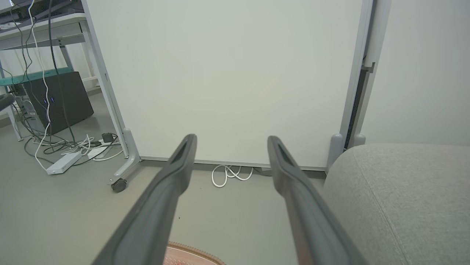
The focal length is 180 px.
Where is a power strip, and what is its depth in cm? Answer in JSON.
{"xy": [64, 161], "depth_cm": 106.1}
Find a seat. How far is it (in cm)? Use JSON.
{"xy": [400, 198], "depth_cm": 27.2}
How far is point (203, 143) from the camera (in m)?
0.841
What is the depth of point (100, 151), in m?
1.153
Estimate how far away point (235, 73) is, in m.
0.671
